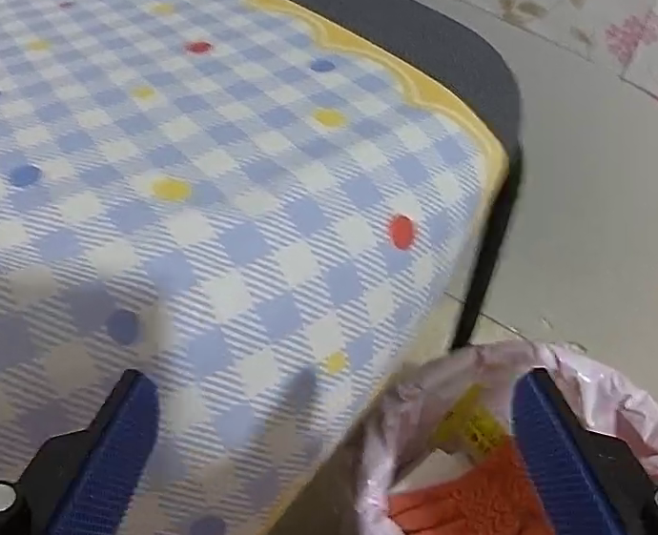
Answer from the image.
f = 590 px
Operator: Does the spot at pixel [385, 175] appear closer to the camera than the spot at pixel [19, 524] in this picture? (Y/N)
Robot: N
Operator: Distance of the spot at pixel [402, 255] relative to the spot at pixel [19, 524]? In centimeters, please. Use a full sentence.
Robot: A straight line from the spot at pixel [19, 524] to the spot at pixel [402, 255] would be 20.2 cm long.
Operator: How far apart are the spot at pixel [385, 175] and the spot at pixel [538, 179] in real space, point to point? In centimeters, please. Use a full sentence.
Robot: The direct distance between the spot at pixel [385, 175] and the spot at pixel [538, 179] works out to 47.2 cm.
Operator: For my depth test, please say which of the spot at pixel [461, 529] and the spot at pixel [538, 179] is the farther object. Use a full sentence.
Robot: Of the two, the spot at pixel [461, 529] and the spot at pixel [538, 179], the farther is the spot at pixel [538, 179].
